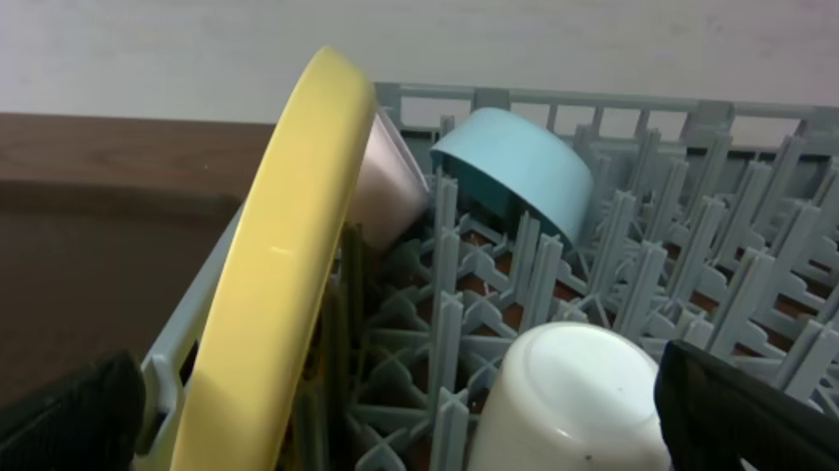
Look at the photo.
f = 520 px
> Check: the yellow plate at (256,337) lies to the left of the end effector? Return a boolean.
true
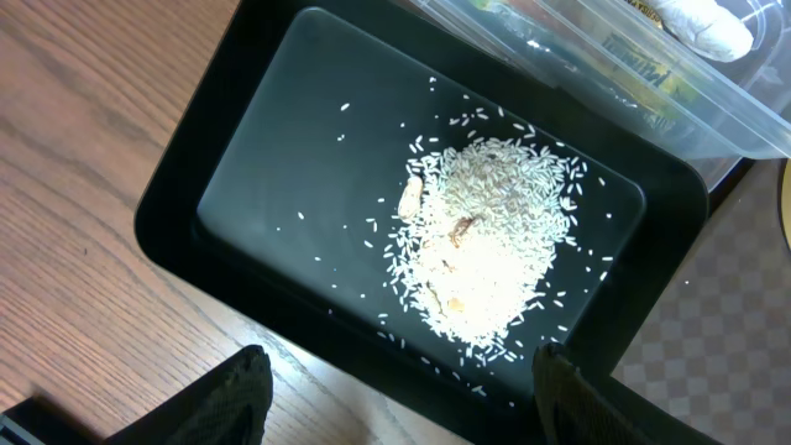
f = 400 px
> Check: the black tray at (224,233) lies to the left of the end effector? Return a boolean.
true
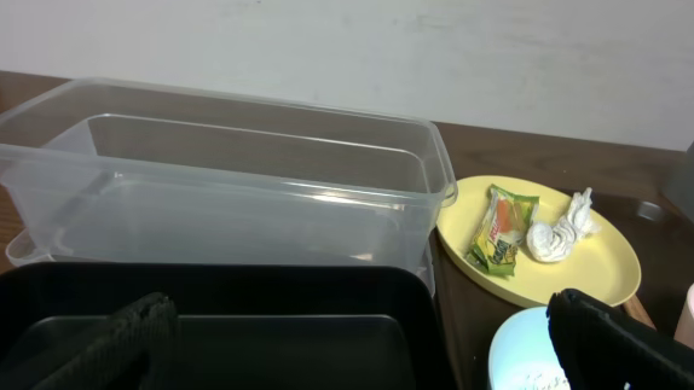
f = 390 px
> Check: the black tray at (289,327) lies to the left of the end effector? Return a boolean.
true
